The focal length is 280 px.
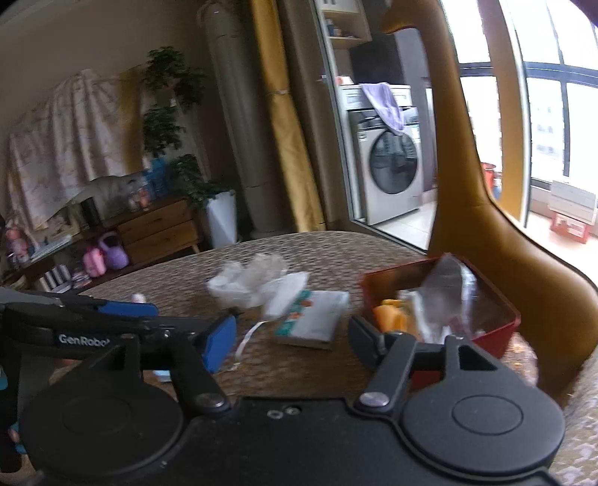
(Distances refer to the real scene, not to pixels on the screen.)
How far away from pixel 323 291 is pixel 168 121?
1.640 meters

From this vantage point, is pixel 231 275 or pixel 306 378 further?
pixel 231 275

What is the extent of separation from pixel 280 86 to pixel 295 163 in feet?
1.587

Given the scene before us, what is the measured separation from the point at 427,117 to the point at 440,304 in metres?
2.169

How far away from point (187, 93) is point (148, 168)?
1.863ft

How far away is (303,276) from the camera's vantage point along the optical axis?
0.518 metres

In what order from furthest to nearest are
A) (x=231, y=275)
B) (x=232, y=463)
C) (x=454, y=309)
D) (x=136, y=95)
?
(x=136, y=95), (x=231, y=275), (x=454, y=309), (x=232, y=463)

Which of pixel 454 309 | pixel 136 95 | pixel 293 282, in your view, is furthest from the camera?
pixel 136 95

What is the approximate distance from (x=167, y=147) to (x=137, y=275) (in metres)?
1.317

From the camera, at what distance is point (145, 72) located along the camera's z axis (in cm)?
130.6

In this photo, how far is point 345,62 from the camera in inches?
79.91

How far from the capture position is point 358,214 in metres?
1.837

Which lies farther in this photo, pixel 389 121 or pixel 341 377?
pixel 389 121

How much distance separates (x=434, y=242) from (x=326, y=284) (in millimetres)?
470

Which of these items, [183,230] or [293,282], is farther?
[183,230]

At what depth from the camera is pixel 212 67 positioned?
1.531 metres

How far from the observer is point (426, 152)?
199.2 centimetres

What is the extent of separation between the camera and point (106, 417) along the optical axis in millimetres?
42

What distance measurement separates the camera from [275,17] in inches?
45.94

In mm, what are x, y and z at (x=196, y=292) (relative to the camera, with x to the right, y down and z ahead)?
(-218, 82, 585)

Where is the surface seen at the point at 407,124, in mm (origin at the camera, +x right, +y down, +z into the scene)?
(817, -954, 1740)

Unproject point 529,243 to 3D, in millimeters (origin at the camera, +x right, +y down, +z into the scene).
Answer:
(597, -30, 522)

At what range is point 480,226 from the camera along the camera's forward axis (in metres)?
0.617
